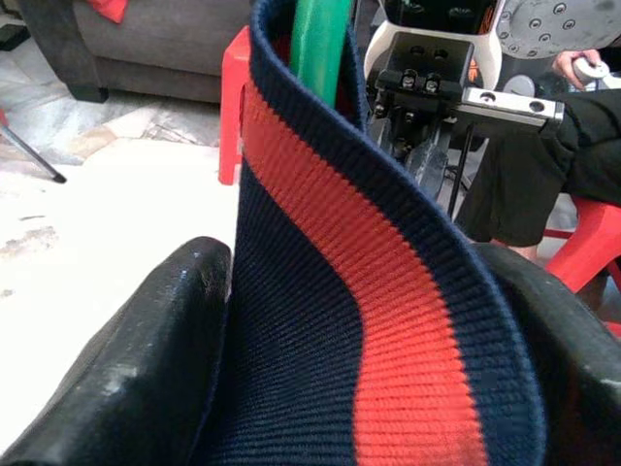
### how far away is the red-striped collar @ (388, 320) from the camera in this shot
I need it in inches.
2.5 inches or so.

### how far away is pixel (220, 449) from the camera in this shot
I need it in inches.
3.0 inches or so.

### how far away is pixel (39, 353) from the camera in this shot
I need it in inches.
32.9 inches or so.

